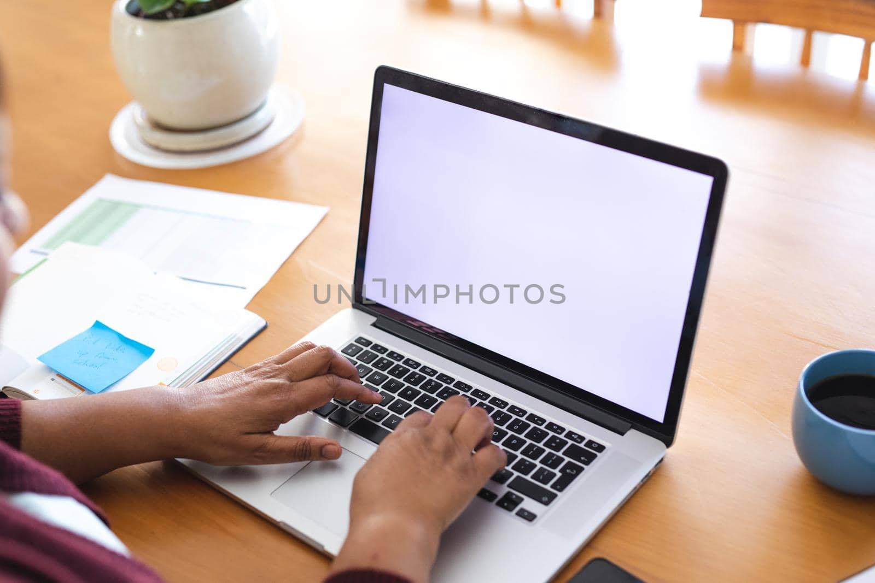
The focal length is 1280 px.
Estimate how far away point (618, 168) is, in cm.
97.9
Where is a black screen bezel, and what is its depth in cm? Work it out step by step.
Pixel: (590, 136)
Edges: (374, 92), (692, 343)
Size in pixels = sqrt((692 - 374)**2 + (343 - 92)**2) = 405 px
True size ~ 31.7 cm
Distance = focal length * true size / size in pixels = 1280 * 31.7 / 405 = 100.2 cm
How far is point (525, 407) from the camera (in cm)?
104.0
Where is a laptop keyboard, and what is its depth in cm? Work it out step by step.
Pixel: (513, 431)
Edges: (342, 352), (578, 476)
Size in pixels = sqrt((578 - 342)**2 + (476 - 352)**2) = 267 px
True size ~ 21.4 cm
Distance = focal length * true size / size in pixels = 1280 * 21.4 / 267 = 102.6 cm
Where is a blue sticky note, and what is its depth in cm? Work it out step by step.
Pixel: (96, 358)
Edges: (41, 362), (154, 351)
Size in pixels = sqrt((154 - 41)**2 + (362 - 351)**2) = 114 px
True size ~ 10.1 cm
Distance = focal length * true size / size in pixels = 1280 * 10.1 / 114 = 113.4 cm
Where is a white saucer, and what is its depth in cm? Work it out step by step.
Pixel: (216, 157)
Edges: (116, 149), (302, 119)
Size in pixels = sqrt((302 - 116)**2 + (149 - 119)**2) = 188 px
True size ~ 21.8 cm
Distance = focal length * true size / size in pixels = 1280 * 21.8 / 188 = 148.4 cm
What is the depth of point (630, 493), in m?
0.977
